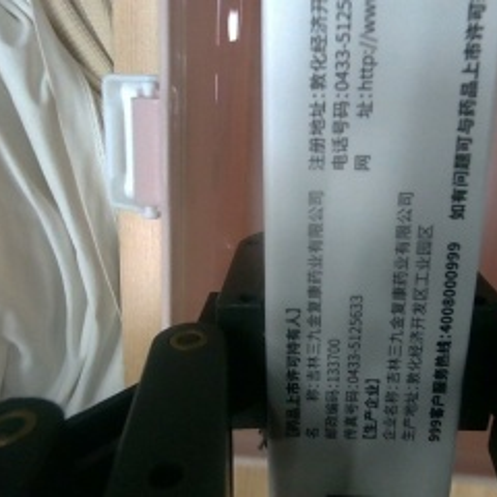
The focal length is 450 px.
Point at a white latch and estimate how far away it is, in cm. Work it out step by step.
Pixel: (133, 145)
Edges: (131, 74), (135, 209)
Span in the image = √((135 - 131)² + (209 - 74)²) = 135 px
Real span ≈ 4.0 cm
Distance = focal length · real span / span in the image = 450 · 4.0 / 135 = 13.3 cm
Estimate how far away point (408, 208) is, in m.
0.065
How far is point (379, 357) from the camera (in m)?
0.072
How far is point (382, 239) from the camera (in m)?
0.067
